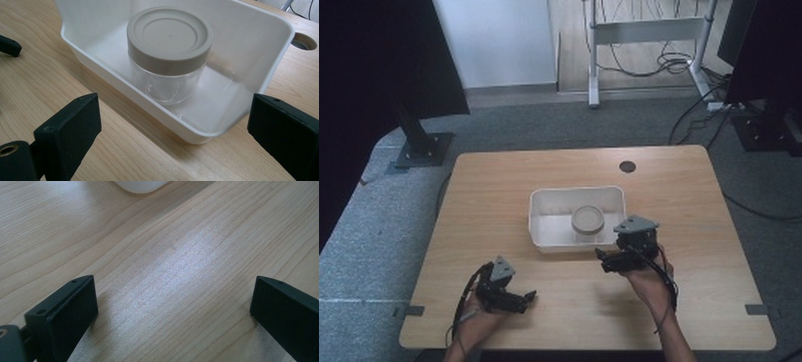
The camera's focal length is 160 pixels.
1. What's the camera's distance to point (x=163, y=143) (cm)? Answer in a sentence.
It's roughly 18.0 cm from the lens.
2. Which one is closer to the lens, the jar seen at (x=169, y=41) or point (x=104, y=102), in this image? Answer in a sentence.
The jar seen at (x=169, y=41) is the nearer one.
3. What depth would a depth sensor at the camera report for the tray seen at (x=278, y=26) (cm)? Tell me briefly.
About 16.9 cm.
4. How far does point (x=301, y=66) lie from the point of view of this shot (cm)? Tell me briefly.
Maybe 25.7 cm.
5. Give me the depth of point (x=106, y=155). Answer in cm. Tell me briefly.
17.1 cm from the camera.
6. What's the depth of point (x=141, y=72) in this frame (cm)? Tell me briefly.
Approximately 15.4 cm.
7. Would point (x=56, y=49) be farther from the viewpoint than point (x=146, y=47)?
Yes.
